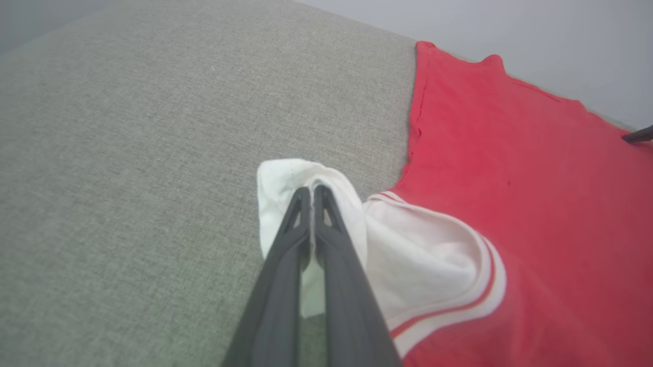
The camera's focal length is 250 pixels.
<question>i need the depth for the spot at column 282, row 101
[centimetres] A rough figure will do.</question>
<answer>20</answer>
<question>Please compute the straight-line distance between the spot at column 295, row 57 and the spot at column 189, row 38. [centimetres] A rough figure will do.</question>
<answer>10</answer>
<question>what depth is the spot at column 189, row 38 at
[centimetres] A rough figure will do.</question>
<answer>24</answer>
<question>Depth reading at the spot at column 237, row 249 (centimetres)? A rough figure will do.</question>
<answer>13</answer>
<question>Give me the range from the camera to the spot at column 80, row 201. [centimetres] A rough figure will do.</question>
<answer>13</answer>
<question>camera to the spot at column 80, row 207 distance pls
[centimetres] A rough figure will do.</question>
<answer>13</answer>
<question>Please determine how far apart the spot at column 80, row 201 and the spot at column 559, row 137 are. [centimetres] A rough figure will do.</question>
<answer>40</answer>
